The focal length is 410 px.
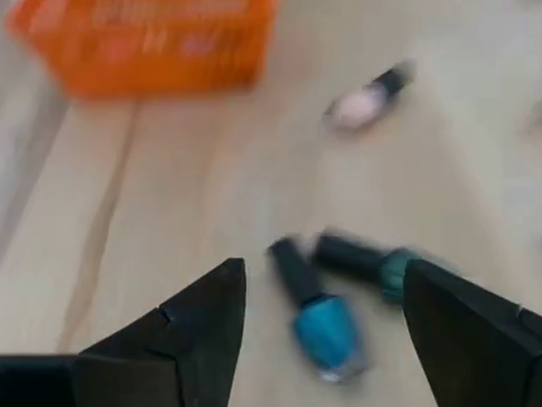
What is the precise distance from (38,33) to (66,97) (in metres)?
0.057

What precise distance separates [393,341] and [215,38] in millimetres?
185

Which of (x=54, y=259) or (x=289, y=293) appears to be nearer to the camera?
(x=289, y=293)

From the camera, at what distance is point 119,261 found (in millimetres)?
193

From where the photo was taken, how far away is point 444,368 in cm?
8.2

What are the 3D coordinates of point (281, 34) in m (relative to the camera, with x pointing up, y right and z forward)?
(0.130, 0.008, 0.314)

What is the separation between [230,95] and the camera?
0.269 metres

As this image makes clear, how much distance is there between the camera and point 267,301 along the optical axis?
17.7 centimetres

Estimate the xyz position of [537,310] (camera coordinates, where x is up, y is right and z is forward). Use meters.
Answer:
(-0.045, 0.113, 0.169)

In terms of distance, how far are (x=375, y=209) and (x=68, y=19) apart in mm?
254

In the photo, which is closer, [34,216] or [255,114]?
[34,216]

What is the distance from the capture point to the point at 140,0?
309 millimetres

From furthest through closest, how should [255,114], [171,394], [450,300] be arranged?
[255,114] → [450,300] → [171,394]

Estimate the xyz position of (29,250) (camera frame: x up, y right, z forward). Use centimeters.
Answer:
(-2.3, -11.6, 19.8)

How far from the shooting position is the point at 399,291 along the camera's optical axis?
164 mm

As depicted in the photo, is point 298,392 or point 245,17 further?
point 245,17

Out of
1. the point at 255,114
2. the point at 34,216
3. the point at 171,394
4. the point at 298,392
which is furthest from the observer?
the point at 255,114

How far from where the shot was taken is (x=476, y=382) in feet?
0.233

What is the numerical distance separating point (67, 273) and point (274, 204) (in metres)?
0.103

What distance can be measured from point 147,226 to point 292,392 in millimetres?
105

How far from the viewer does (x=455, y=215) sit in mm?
201

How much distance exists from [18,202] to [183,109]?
0.351ft

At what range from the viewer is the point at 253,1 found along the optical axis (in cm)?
29.0
